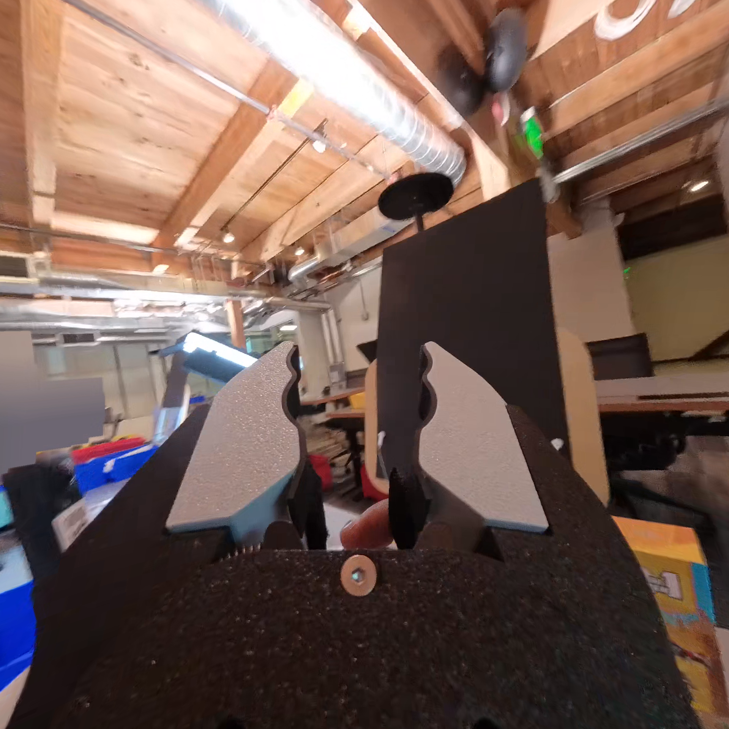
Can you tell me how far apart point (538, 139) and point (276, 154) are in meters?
2.547

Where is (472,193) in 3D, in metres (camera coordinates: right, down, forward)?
(1.458, -2.306, 4.114)

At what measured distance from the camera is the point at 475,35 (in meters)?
2.214

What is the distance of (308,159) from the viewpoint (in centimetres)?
335.6

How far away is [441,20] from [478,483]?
8.640 ft

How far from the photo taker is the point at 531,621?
1.79 inches

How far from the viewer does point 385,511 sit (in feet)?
0.364

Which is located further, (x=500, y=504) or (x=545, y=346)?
(x=545, y=346)

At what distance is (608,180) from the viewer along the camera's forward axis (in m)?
4.569

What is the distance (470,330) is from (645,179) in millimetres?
6113

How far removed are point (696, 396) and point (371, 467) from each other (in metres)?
1.487

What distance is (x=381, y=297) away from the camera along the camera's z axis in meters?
0.585

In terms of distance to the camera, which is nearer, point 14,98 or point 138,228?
point 14,98

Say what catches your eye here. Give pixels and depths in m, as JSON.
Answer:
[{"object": "lego box", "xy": [670, 584], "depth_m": 0.215}, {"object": "silver duct", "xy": [355, 90], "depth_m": 1.757}]

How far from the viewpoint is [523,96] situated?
2.969 metres

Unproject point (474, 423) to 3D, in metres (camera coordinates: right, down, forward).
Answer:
(0.031, 0.016, 0.086)

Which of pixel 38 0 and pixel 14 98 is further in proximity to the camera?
pixel 14 98

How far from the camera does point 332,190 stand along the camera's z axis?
3.688 m
